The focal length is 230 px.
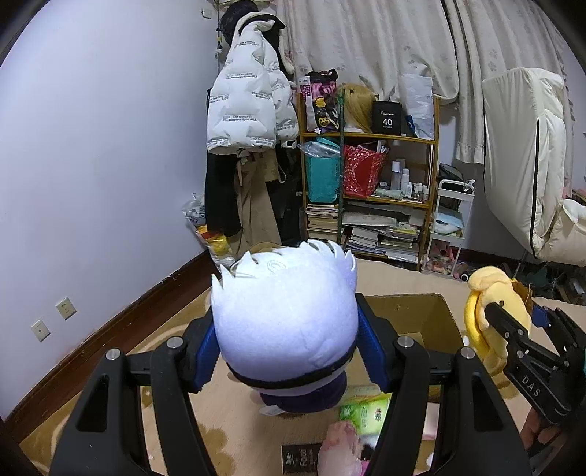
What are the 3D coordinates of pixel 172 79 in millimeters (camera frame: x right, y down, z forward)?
(-637, -870, 875)

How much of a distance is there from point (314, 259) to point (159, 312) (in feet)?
4.307

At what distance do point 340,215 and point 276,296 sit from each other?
1.065 meters

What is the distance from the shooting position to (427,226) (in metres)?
0.998

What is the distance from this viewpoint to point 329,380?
0.081 meters

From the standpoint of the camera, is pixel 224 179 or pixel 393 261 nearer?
pixel 224 179

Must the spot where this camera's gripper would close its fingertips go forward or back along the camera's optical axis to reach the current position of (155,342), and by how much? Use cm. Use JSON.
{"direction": "forward", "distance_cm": 25.7}

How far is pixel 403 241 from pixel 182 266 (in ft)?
4.186

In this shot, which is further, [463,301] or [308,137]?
[308,137]

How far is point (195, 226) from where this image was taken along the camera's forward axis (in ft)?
3.793

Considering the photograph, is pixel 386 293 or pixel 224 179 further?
pixel 224 179

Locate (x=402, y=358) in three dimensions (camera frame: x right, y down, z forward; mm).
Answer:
(39, 41, 63)

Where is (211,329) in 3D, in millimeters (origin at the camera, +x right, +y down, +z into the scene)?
(-32, 37, 84)

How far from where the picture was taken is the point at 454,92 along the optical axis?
724 millimetres

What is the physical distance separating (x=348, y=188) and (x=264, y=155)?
0.465m

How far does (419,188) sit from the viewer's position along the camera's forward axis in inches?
40.01

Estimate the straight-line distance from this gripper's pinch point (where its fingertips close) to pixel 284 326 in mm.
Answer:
57

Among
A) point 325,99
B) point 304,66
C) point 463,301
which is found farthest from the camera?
point 304,66

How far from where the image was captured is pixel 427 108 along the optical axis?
0.766 meters

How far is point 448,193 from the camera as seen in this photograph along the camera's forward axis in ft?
2.777

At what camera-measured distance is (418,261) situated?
3.566ft

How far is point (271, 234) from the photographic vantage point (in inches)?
49.72

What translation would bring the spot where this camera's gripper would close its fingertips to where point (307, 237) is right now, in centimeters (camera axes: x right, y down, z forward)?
(10.3, -4.3, 116.4)

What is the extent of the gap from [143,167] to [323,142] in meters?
0.902

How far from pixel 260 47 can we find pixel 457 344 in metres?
1.228

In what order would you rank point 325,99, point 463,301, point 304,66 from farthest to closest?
point 304,66 > point 325,99 > point 463,301

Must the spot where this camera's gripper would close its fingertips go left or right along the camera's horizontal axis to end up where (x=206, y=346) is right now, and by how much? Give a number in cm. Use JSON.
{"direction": "left", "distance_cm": 3.1}
